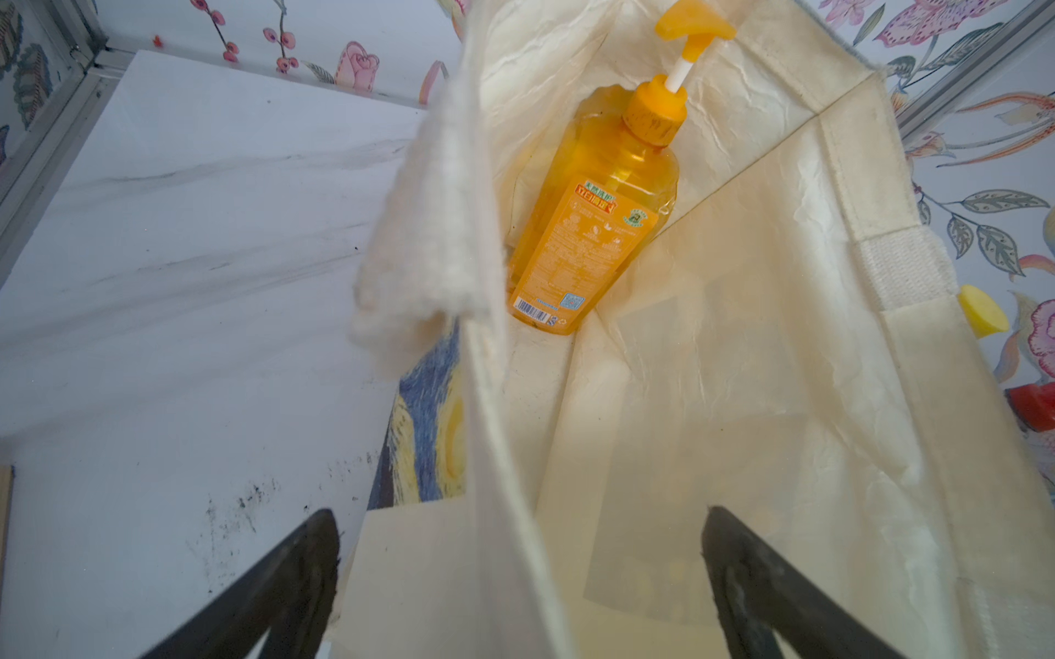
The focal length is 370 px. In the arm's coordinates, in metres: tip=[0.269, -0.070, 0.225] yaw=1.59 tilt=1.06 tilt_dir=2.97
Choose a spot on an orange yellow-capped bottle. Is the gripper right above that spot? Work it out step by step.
Orange yellow-capped bottle: at (610, 186)
Spot straight below the gripper: (430, 555)
Gap right in the picture ≈ 0.069 m
Gap up in the picture ≈ 0.184 m
Picture right, in the arm's axes = (cos(yaw), sin(yaw)) = (cos(1.59), sin(1.59)) = (-0.019, 1.000)
Picture up, in the arm's axes = (-sin(yaw), cos(yaw)) = (-1.000, -0.019)
Move = gap right × picture right + gap up × picture up = 0.069 × (-0.019, 1.000) + 0.184 × (-1.000, -0.019) = (-0.185, 0.066) m
New position = tip + move = (0.269, -0.070) + (-0.185, 0.066) = (0.084, -0.004) m
Length of the move = √((-0.185)² + 0.066²) = 0.196 m
Lined up (within 0.02 m)? 0.196 ≥ 0.02, so no
